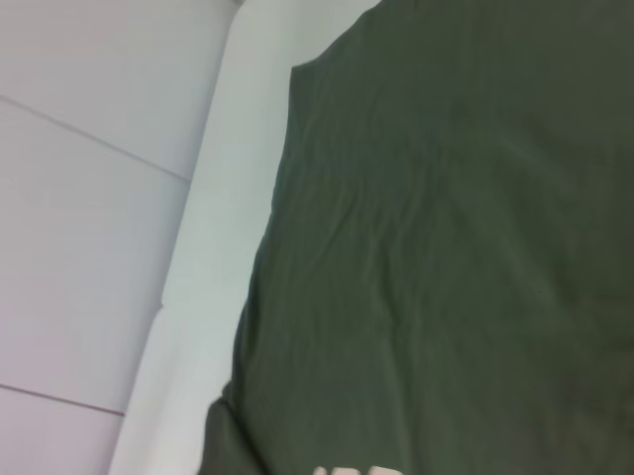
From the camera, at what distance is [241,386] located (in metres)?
0.58

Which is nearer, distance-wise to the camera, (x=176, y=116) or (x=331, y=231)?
(x=331, y=231)

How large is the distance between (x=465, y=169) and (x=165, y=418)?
0.48 metres

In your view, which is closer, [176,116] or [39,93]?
[39,93]

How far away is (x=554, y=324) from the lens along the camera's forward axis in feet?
1.08

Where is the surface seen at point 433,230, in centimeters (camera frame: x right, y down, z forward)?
(8.1, -0.7, 44.0)

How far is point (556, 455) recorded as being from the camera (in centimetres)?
30.3

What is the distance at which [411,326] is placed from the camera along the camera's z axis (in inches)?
16.62

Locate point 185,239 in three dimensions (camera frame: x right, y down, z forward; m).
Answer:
(-0.205, 0.001, 0.894)

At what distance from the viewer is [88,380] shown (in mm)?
839

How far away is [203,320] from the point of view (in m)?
0.73

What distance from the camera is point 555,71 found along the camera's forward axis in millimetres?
399

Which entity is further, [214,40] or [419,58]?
[214,40]

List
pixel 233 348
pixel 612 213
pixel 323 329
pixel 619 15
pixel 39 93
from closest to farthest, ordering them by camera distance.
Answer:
pixel 612 213
pixel 619 15
pixel 323 329
pixel 233 348
pixel 39 93

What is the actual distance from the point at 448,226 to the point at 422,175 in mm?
64

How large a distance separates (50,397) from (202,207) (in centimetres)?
32.8

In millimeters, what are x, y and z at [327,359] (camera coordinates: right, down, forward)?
(3, 98, 489)

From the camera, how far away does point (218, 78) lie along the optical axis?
42.10 inches

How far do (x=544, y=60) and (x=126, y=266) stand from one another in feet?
2.23

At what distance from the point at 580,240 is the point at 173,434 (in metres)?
0.51

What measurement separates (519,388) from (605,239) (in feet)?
0.30

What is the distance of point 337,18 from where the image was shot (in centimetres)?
72.9

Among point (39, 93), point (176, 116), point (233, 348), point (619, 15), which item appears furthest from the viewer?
point (176, 116)
